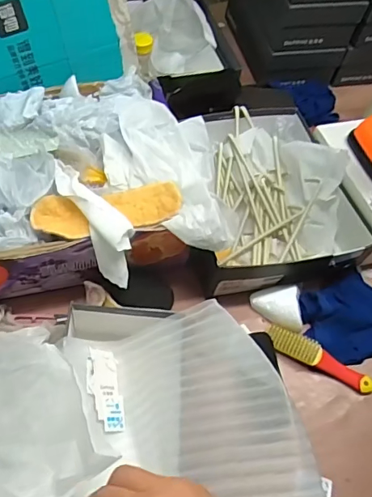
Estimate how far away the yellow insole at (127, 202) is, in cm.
64.2
